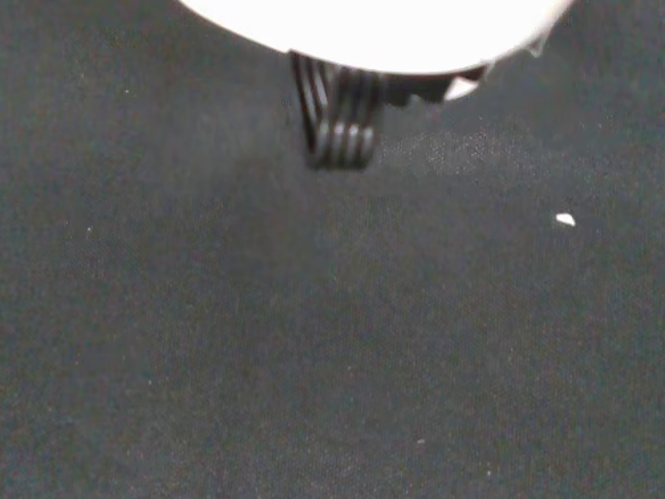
is the point at (161, 356) further away than 300 millimetres from cam
Return a boolean. false
how far between the point at (262, 393) and the point at (243, 447)
Give it in mm. Leave out the unit. 12
how far away is the point at (552, 41) from the point at (161, 356)
Give it in mm. Leave out the unit. 116
What distance separates the point at (262, 393) from the camera in mm? Leave out the unit. 175
The point at (655, 68) — depth in mm? Leave out the unit. 190
